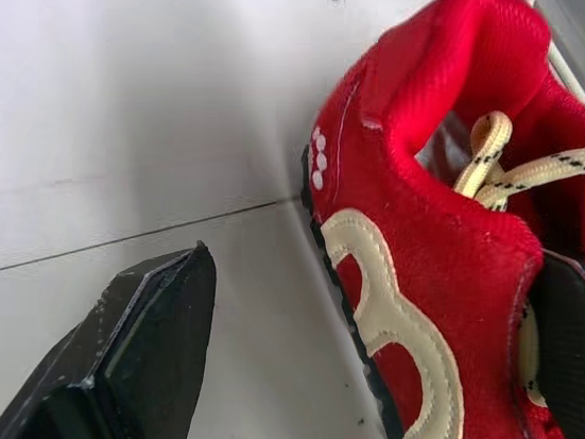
The red shoe @ (437, 293) lies at roughly 0.079 metres from the camera.
Along the camera's viewing axis, point (66, 237) is 0.113 metres out.
Measured point to point, point (567, 292) and the red shoe @ (437, 293) are 0.022 metres apart.
